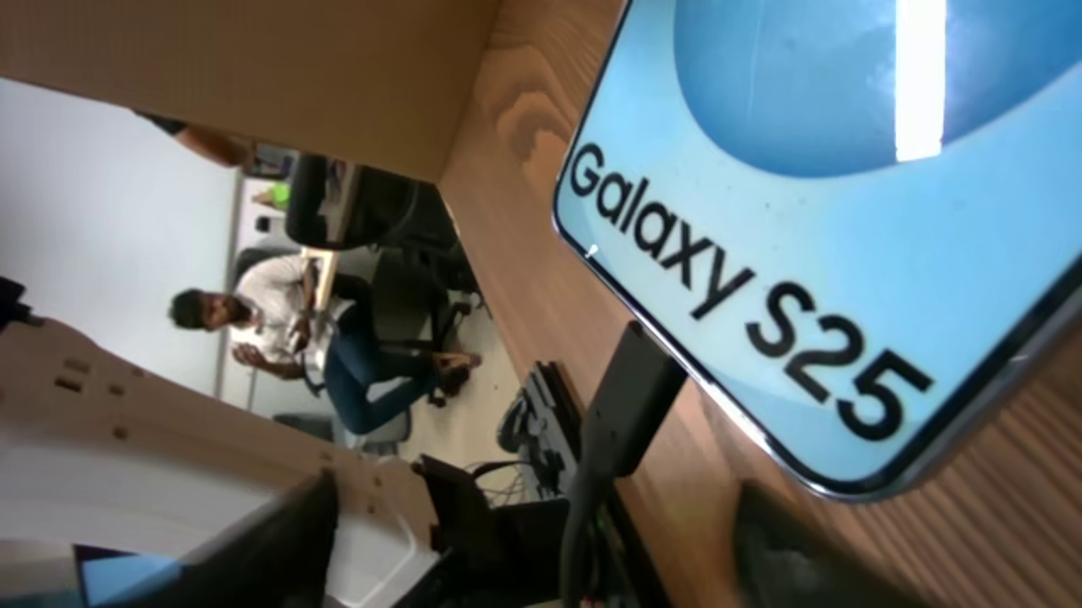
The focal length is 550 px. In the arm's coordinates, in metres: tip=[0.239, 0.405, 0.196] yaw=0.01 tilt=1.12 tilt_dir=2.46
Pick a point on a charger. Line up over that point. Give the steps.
Charger: at (617, 414)
Going straight down, the gripper lands at: (1007, 455)
Gap right in the image ≈ 0.017 m (as if seen from straight overhead; perspective puts the point's pixel left of the landing spot)
Gap up in the image ≈ 0.016 m
Image right, in the arm's axes = (cos(yaw), sin(yaw)) = (cos(0.01), sin(0.01)) = (1.000, 0.010)
Image up, in the arm's axes = (-sin(yaw), cos(yaw)) = (-0.010, 1.000)
Move = gap right × image right + gap up × image up = 0.017 × (1.000, 0.010) + 0.016 × (-0.010, 1.000) = (0.017, 0.016) m
Goal = tip + move = (0.239, 0.405) + (0.017, 0.016) = (0.256, 0.421) m
Length of the move = √(0.017² + 0.016²) = 0.023 m
Lined up before the move (within 0.02 m)? 0.023 ≥ 0.02, so no
